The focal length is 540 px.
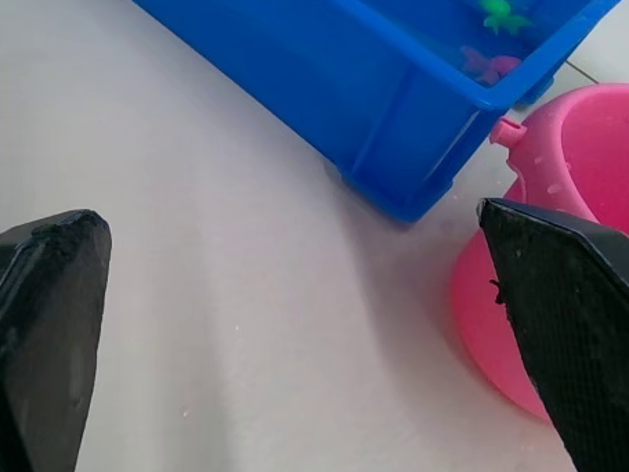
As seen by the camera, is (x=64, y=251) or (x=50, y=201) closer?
(x=64, y=251)

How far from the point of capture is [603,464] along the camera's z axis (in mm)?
71

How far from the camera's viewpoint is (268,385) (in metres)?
0.197

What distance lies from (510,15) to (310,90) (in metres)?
0.181

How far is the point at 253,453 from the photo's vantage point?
0.603 feet

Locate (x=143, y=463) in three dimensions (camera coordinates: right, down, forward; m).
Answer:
(-0.056, 0.073, 0.175)

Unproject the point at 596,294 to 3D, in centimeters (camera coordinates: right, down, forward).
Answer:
(3.5, 0.7, 7.0)

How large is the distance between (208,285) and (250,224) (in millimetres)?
36

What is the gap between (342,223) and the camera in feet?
0.818

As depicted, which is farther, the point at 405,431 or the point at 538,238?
the point at 405,431

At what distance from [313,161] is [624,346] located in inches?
8.24

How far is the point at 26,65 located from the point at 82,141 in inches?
2.31

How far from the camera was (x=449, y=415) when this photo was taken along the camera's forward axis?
0.211 metres

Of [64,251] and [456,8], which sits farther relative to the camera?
[456,8]

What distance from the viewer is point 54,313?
2.61 inches

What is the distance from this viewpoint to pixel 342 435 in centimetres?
19.6

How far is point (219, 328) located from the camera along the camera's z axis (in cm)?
20.4

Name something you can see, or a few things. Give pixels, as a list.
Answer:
- pink bucket (597, 183)
